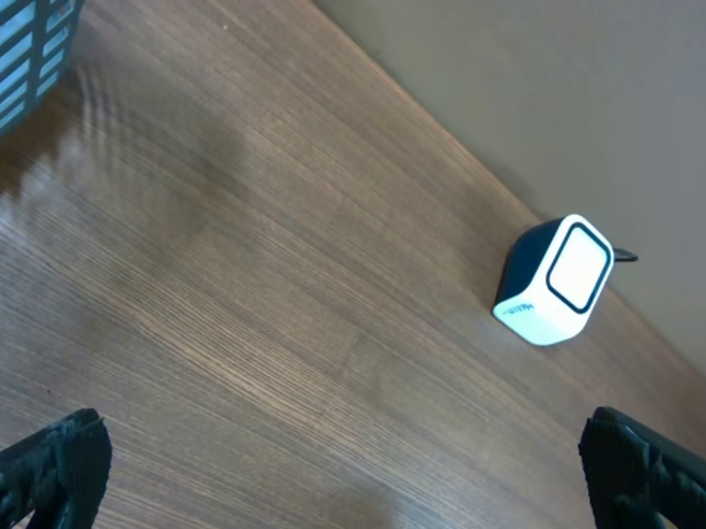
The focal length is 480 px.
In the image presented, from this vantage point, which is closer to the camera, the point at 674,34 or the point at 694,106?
the point at 674,34

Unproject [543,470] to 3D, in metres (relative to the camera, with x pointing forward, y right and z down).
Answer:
(0.505, 0.202, 0.219)

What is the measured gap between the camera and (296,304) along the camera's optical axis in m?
0.402

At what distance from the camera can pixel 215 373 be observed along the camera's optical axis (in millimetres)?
351

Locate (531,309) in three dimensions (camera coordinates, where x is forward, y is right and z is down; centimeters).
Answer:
(49.2, 18.3, 4.6)

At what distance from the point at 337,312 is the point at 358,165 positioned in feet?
0.508

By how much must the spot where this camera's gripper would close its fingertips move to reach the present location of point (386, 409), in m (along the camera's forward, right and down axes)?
(0.326, 0.031, 0.094)

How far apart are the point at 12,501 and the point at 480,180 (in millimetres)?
565

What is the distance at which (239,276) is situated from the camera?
0.381m

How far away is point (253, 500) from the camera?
0.342 m

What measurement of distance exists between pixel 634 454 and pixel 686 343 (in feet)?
2.522

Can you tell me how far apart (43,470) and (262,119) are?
396 millimetres

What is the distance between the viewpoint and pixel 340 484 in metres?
0.380

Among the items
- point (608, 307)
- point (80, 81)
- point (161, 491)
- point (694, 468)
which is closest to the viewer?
point (694, 468)

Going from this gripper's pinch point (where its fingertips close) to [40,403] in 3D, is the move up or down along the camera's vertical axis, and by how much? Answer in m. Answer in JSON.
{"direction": "down", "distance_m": 0.052}

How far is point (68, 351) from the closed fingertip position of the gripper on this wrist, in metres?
0.279

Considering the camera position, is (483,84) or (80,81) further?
(483,84)

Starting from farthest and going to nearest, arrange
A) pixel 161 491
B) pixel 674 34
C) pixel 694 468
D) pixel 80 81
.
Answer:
pixel 674 34, pixel 80 81, pixel 161 491, pixel 694 468

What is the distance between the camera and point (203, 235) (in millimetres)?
375

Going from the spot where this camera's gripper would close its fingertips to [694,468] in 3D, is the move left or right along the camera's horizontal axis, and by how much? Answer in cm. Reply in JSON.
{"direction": "right", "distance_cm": 5.1}

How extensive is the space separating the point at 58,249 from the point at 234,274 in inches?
4.84

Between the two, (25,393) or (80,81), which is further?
(80,81)

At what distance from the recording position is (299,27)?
1.601 ft

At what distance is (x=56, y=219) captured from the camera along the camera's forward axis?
322 millimetres

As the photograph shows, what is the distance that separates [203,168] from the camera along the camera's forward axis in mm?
390

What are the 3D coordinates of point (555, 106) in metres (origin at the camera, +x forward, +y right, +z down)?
(0.500, 0.212, -0.166)

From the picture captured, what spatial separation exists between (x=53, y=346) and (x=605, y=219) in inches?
23.15
